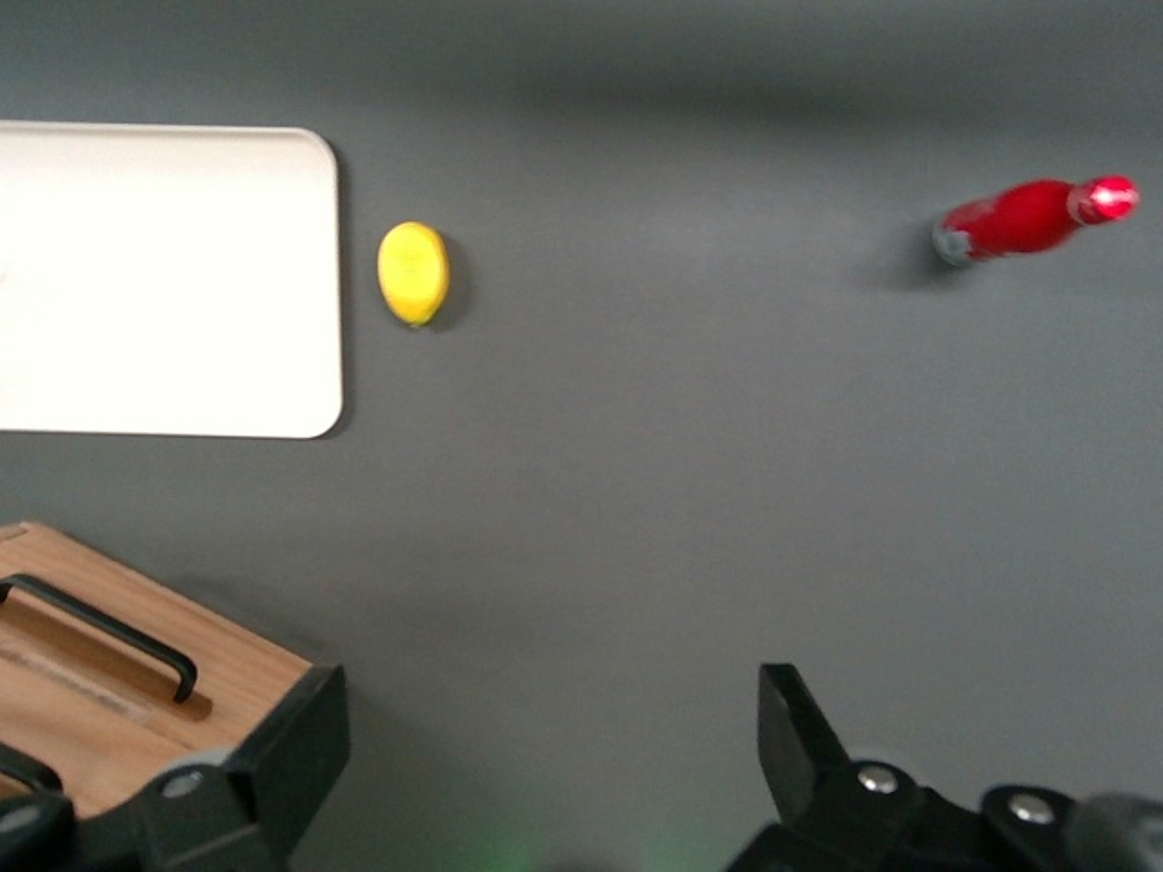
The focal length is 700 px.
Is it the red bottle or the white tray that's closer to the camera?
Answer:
red bottle
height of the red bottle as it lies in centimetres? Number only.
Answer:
18.0
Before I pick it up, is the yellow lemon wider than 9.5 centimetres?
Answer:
No.
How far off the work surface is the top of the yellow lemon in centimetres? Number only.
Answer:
4.1
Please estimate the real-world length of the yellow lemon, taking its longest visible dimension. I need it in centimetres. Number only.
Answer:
8.6
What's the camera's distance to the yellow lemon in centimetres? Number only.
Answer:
58.4
